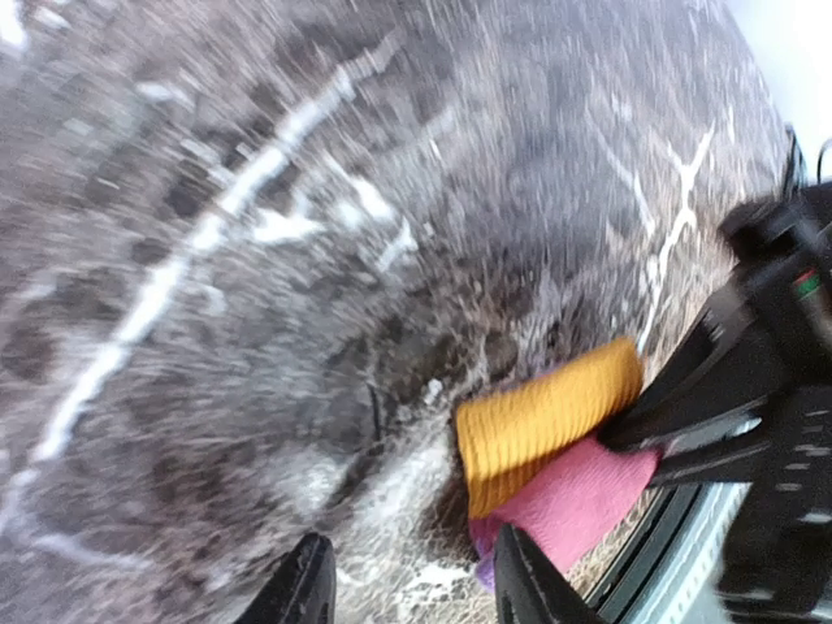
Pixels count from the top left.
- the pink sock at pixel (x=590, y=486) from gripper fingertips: 68 millimeters
